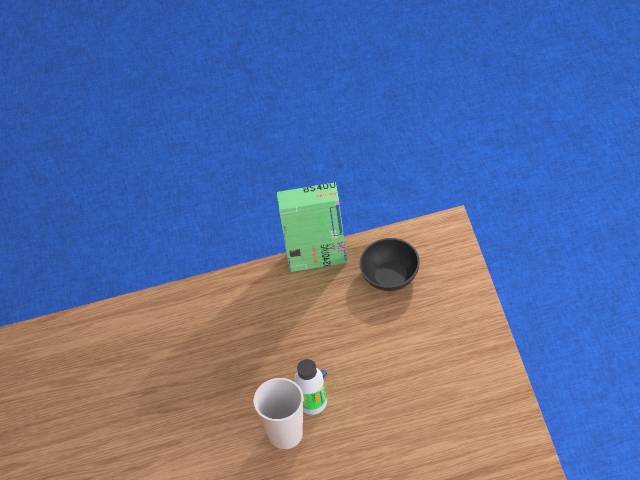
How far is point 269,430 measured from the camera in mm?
3304

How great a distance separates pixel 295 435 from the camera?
3.33 m

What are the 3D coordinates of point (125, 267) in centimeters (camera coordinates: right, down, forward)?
(-40.0, 5.7, 442.1)

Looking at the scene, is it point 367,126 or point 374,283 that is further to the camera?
point 367,126

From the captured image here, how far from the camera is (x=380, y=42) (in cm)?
470.8

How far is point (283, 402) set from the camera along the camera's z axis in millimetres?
3346

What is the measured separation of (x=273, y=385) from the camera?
10.864 feet

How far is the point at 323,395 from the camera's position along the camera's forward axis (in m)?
3.36

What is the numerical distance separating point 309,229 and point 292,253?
6.7 centimetres

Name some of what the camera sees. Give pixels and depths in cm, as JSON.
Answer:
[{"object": "cup", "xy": [281, 411], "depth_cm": 336.3}, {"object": "box", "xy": [312, 227], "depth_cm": 345.3}]

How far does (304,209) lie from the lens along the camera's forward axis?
134.27 inches

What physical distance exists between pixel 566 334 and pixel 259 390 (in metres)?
1.10

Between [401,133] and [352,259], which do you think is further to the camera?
[401,133]

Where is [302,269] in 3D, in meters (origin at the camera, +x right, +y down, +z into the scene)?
(-0.029, 0.049, 3.544)

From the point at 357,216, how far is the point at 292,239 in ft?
3.22

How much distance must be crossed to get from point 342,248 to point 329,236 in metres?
0.04

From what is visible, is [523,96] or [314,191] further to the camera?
[523,96]

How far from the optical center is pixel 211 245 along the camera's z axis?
443.4 centimetres
